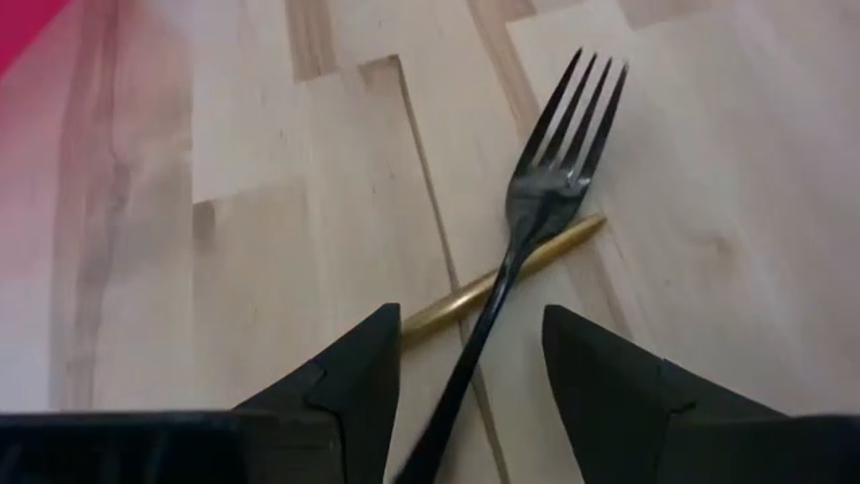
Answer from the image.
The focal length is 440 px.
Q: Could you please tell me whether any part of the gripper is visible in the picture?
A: Yes, part of the gripper is visible.
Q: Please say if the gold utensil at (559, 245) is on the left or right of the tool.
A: right
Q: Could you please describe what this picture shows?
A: A black fork lies across a slender gold-coloured object on a light wooden surface, with two dark gripper fingers in the foreground.
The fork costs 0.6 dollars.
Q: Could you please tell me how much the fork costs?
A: 0.6 dollars
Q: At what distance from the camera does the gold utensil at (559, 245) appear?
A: 13.1 centimeters
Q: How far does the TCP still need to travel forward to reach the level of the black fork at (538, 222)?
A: 3.1 centimeters
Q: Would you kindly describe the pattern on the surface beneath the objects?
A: It has a wood-grain pattern of joined planks.
